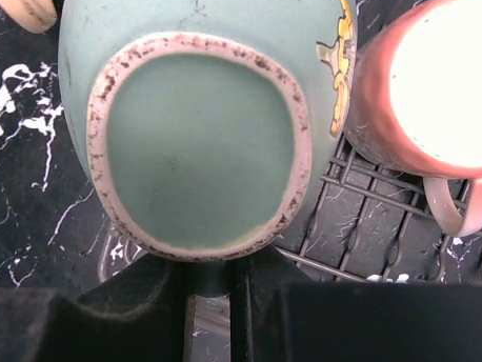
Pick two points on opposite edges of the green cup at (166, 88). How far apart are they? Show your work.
True span ≈ 6.2 cm
Endpoints: (61, 88), (348, 88)
Span in pixels = 348 - 61 = 287 px
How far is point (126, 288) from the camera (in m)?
0.078
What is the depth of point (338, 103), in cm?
8.7
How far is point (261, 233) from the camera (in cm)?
8.8
